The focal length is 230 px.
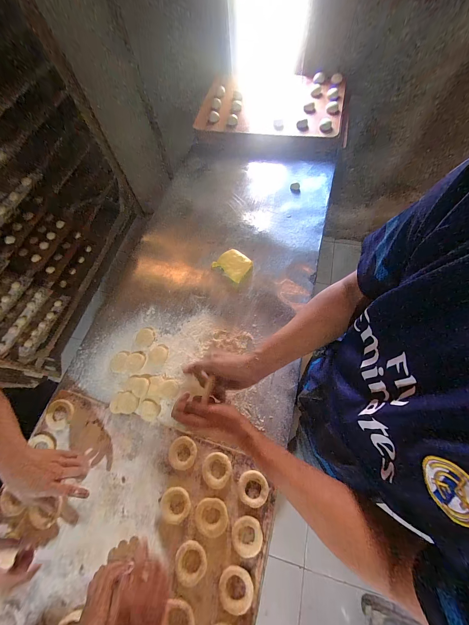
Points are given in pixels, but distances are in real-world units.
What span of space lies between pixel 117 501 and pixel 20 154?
4.505ft

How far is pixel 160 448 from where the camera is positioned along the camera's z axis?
22.42 inches

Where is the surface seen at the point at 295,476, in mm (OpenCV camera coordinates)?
(96, 256, 366)

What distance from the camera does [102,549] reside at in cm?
49.9

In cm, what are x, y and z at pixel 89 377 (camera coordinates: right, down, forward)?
(-40.5, 18.1, 65.6)

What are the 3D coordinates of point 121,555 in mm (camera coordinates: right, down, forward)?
(-235, 502, 484)

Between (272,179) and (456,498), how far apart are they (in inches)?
40.85

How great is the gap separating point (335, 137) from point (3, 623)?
67.54 inches

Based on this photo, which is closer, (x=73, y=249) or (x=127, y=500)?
(x=127, y=500)

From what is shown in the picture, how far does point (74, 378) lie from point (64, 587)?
428mm

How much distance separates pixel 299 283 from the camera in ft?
2.440

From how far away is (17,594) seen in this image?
1.556ft

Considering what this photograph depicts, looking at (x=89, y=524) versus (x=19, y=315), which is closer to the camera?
(x=89, y=524)

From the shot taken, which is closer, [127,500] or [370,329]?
[370,329]

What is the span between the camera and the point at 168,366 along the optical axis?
64.4 cm

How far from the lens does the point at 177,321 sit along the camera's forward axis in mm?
709

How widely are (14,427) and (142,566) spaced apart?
0.394 m

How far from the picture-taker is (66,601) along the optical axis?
0.466 meters

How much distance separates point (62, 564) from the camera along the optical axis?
491 millimetres

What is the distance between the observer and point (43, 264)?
1334 millimetres

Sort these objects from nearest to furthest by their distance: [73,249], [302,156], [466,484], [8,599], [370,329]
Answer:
[466,484], [370,329], [8,599], [302,156], [73,249]

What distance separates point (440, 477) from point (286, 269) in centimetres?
62.7

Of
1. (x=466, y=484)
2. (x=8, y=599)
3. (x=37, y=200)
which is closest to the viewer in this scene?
(x=466, y=484)
